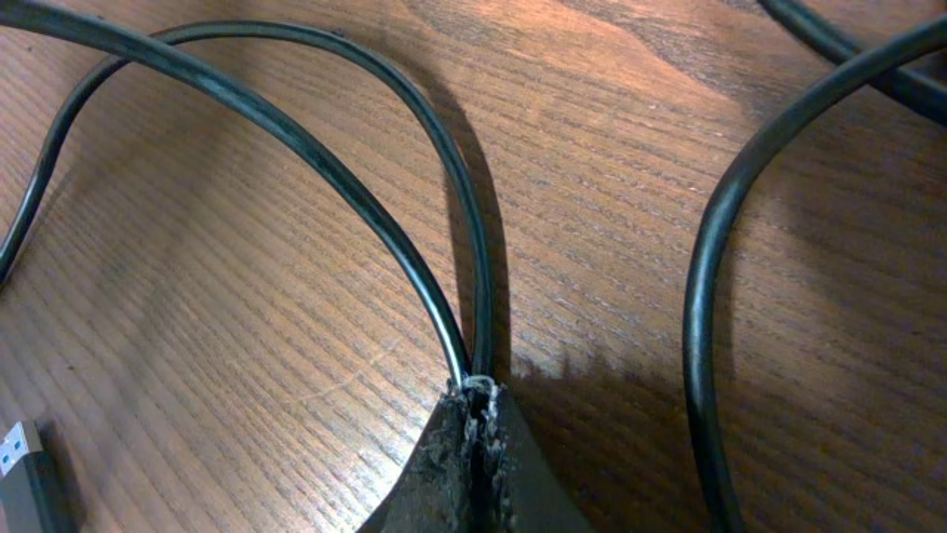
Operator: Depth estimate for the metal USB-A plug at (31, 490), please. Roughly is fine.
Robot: 5 inches.
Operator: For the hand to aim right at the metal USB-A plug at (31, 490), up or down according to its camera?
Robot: Down.
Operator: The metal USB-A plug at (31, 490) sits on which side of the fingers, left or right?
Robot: Left.
